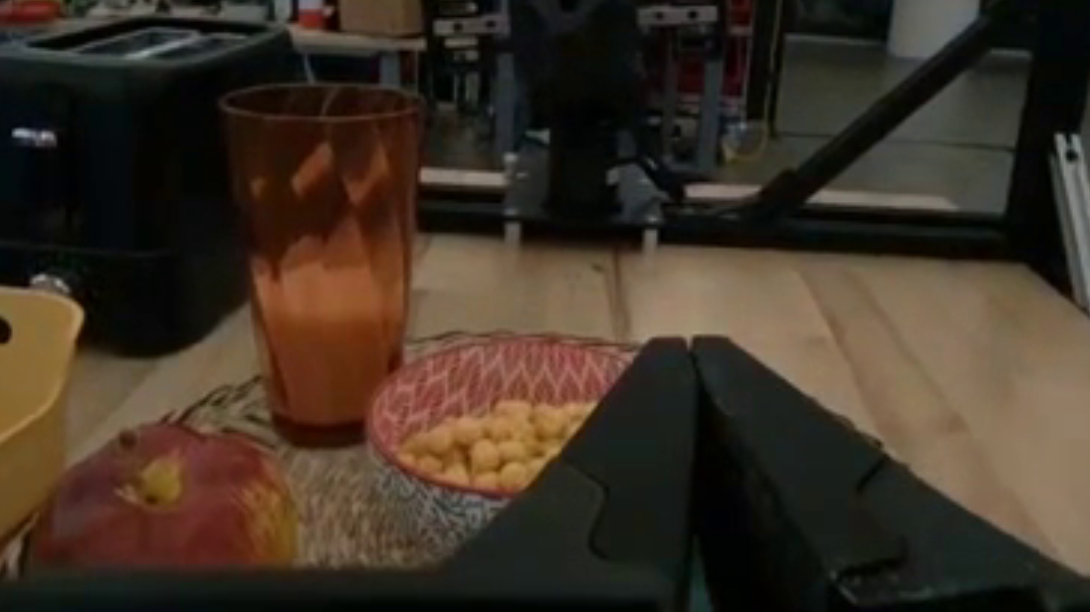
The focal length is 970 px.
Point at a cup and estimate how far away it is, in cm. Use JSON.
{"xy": [321, 138], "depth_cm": 40.5}
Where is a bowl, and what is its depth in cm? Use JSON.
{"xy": [539, 371], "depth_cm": 42.7}
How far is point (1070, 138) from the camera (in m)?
0.76
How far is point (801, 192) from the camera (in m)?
0.79
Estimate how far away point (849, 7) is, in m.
5.68
